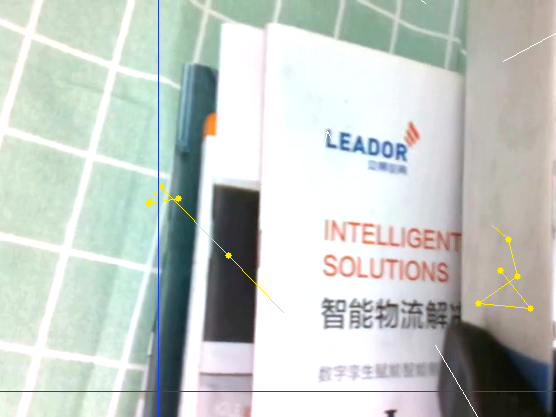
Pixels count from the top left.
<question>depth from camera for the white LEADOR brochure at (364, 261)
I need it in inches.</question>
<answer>approx. 7.2 in</answer>
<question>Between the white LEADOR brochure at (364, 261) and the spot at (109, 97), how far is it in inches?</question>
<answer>approx. 6.8 in</answer>
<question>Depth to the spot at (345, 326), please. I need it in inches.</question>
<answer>approx. 7.0 in</answer>
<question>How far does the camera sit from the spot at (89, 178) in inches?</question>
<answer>approx. 10.7 in</answer>
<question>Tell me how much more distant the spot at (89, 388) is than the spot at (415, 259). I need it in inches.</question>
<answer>approx. 2.9 in</answer>
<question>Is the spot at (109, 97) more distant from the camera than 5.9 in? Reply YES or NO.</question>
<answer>YES</answer>
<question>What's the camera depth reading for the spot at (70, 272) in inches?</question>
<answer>approx. 10.4 in</answer>
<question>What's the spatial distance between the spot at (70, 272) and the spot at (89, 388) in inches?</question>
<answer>approx. 2.3 in</answer>
